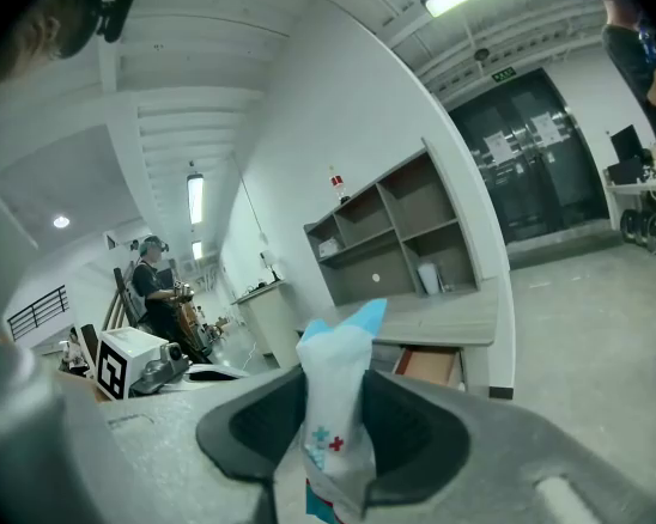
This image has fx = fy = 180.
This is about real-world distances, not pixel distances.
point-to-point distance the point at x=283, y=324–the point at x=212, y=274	3.61 metres
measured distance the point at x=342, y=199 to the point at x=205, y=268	4.37 metres
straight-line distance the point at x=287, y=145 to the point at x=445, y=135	1.15 metres
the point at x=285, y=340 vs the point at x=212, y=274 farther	The point at x=212, y=274
